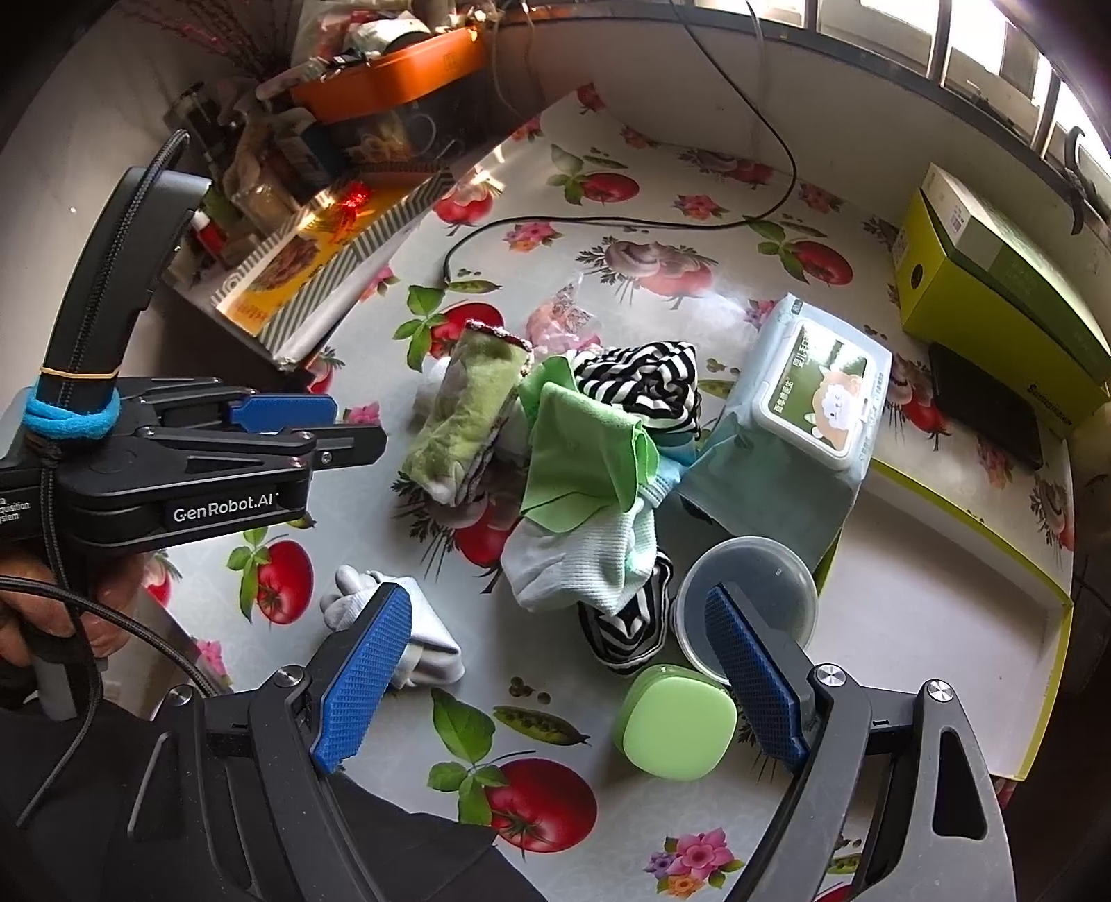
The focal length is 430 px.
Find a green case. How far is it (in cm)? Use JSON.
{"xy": [678, 729], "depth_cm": 15.6}
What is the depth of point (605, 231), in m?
0.372
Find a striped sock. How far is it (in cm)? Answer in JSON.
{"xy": [639, 380], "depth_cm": 22.5}
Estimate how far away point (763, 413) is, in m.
0.201
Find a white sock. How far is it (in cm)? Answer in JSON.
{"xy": [582, 556], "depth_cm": 20.1}
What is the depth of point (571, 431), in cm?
22.9
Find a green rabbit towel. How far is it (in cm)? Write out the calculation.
Pixel: (473, 409)
Endpoints: (431, 501), (503, 329)
Size in the image = sqrt((503 - 431)^2 + (501 - 329)^2) = 186 px
True size ≈ 11.1 cm
Depth = focal length * true size / size in the image = 430 * 11.1 / 186 = 25.7 cm
